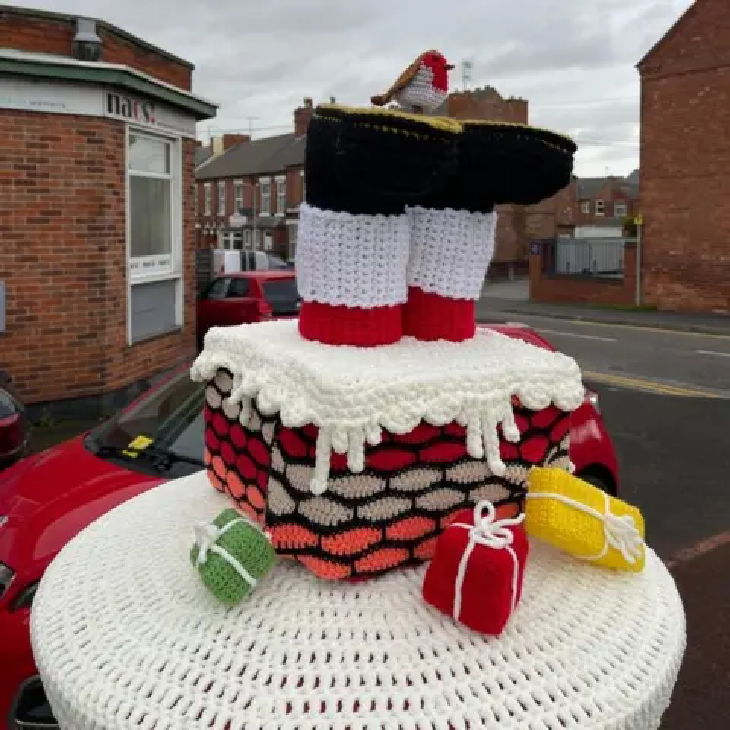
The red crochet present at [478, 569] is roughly 8 centimetres across.
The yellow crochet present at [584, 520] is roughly 5 centimetres across.
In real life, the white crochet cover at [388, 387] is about 27 centimetres long.
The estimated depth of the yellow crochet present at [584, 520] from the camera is 89 centimetres.
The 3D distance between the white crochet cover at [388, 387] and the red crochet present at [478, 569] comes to 13 centimetres.
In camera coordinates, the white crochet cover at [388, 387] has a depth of 84 centimetres.
